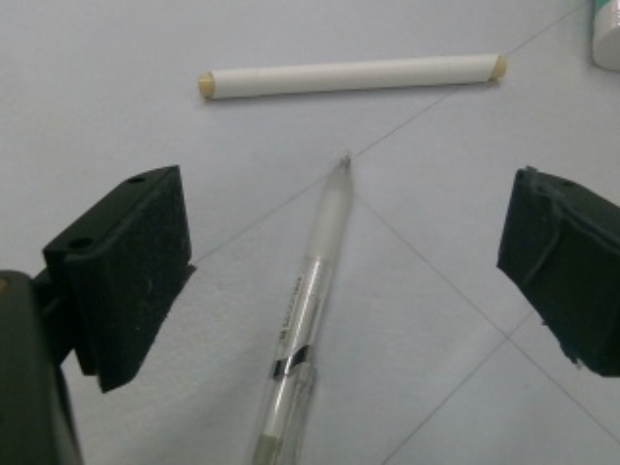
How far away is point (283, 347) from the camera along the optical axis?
0.14 meters

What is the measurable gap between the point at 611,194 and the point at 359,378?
0.426 feet

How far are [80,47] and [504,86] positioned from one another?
22.2 cm

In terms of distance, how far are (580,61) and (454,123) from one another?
0.275ft

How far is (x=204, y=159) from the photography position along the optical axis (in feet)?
0.61

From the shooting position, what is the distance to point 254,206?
0.563 ft

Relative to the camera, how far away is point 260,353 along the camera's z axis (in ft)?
0.46

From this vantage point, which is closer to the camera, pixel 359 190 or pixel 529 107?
pixel 359 190

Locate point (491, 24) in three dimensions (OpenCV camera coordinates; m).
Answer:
(0.100, -0.115, 0.228)

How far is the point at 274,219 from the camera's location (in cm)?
16.8

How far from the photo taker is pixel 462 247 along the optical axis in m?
0.16

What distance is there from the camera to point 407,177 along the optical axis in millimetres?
177

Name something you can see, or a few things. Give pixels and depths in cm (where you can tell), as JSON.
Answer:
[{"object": "white stick", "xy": [351, 76], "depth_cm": 19.8}, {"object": "clear pen", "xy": [310, 299]}]

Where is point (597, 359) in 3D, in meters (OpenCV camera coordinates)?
(0.051, 0.022, 0.072)

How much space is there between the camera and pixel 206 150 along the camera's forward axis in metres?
0.19

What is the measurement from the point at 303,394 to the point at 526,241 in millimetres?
81

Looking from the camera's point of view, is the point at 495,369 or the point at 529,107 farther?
the point at 529,107
